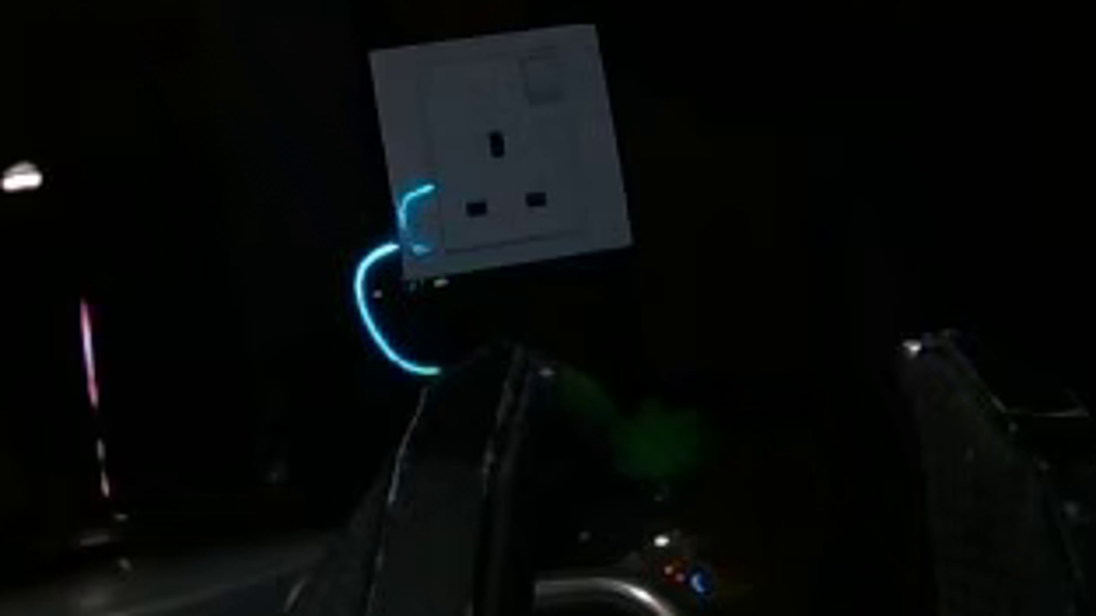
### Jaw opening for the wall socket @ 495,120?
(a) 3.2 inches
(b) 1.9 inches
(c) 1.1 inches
a

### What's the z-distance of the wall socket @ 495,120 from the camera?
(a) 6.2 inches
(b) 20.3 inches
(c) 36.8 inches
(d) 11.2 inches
b

